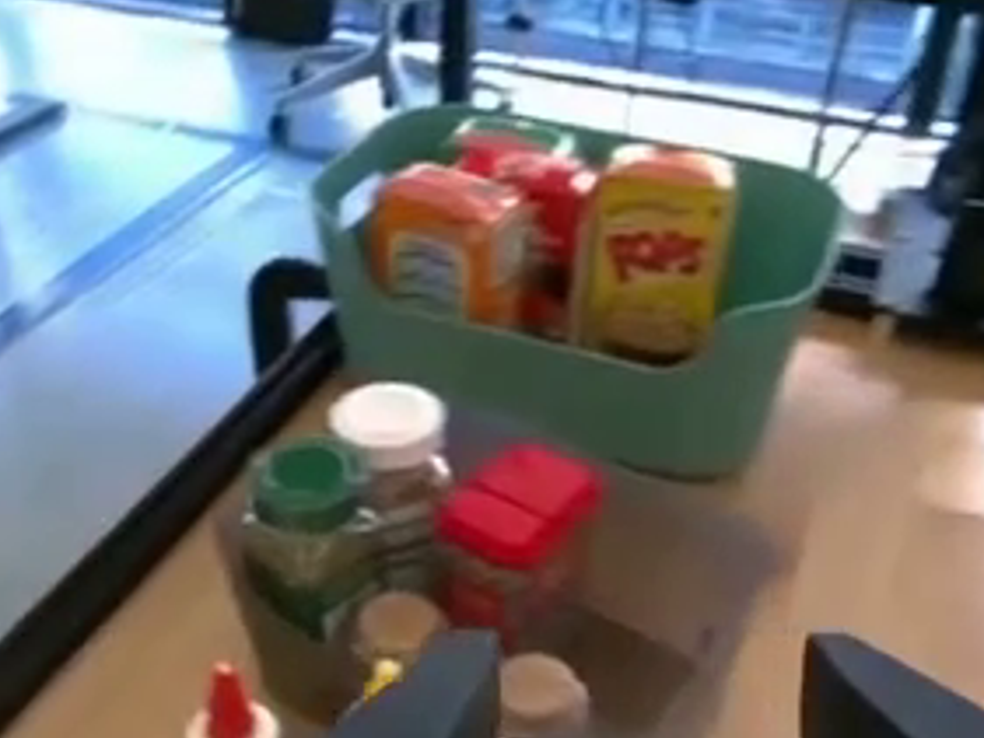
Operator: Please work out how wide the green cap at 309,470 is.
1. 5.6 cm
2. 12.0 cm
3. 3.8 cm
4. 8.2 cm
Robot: 3. 3.8 cm
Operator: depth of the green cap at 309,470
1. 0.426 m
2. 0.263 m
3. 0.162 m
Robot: 1. 0.426 m
